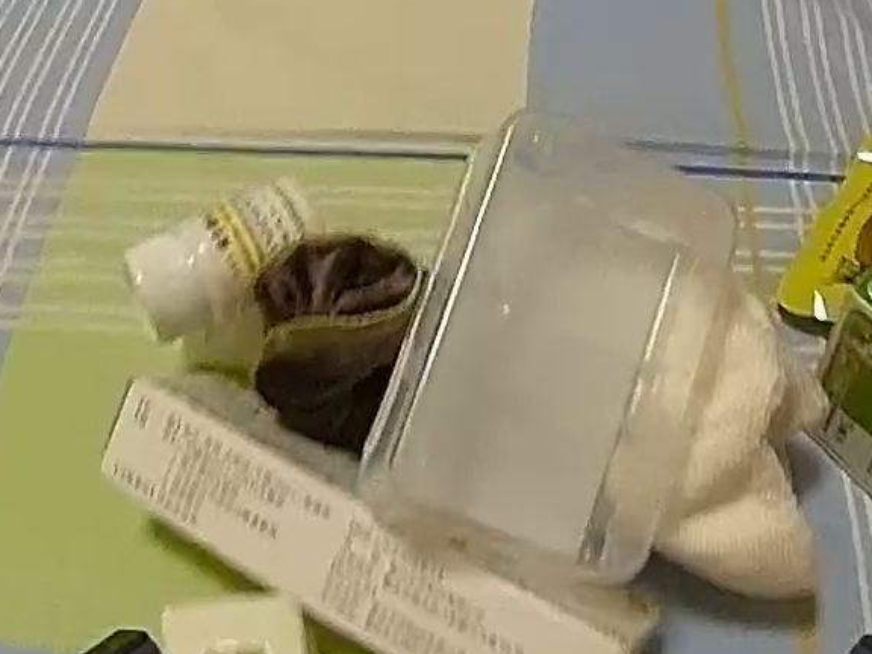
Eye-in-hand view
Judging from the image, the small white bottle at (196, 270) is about 5 cm long.
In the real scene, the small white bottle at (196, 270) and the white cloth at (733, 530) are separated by 14 cm, point to point.
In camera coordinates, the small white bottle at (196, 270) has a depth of 25 cm.
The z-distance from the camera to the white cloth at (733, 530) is 24 cm.
